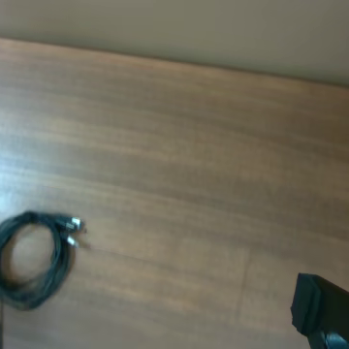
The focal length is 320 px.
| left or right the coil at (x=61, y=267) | Left. |
